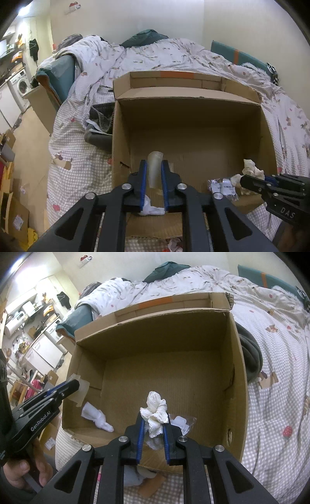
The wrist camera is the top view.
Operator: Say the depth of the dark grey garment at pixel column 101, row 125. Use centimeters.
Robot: about 29.3 cm
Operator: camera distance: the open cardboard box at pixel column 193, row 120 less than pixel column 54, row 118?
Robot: yes
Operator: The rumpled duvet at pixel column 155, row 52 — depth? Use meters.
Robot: about 0.936 m
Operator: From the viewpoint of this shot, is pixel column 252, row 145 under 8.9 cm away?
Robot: no
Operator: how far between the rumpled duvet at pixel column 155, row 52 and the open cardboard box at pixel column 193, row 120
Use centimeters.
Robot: about 101.2 cm
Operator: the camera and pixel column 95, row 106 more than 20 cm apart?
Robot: yes
